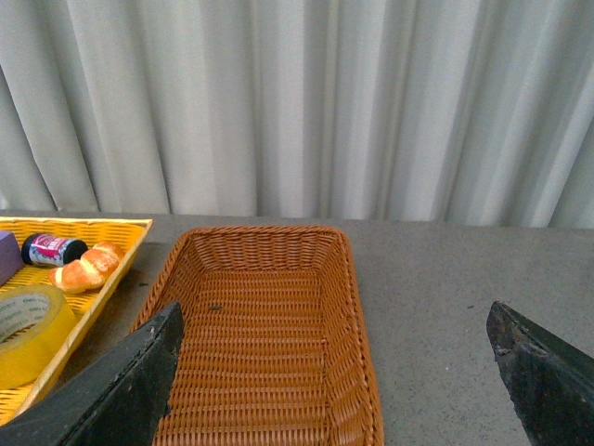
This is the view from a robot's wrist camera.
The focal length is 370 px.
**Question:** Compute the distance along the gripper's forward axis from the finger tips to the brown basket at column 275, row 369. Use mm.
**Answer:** 194 millimetres

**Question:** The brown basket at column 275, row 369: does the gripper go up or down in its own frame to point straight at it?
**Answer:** down

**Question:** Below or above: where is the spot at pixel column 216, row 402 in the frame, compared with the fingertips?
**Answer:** below

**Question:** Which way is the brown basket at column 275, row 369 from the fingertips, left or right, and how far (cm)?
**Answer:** 3.3 centimetres left

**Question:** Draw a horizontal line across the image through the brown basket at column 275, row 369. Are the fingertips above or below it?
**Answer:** above

